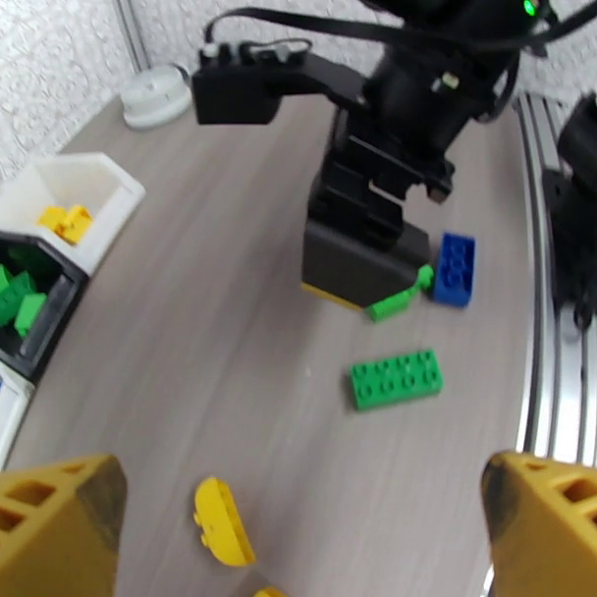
Could you tell me how far to the left or right the yellow lego located at (217, 516) is from the fingers?
A. left by 2.0 in
B. right by 2.0 in
-> A
What is the depth gap between the gripper fingertips and the yellow lego located at (217, 516), along the approach direction only?
A. 1.4 in
B. 2.9 in
-> B
Tell me the sideways distance I'd have to cover to line up with the green lego located at (394, 380).
A. left by 2.7 in
B. right by 2.7 in
-> B
would 10 in of forward travel leave the gripper short of the green lego located at (394, 380)
A. No
B. Yes
-> A
What's the gripper-frame vertical offset between the gripper's line and the yellow lego located at (217, 516)?
A. down by 5.9 in
B. up by 5.9 in
-> A
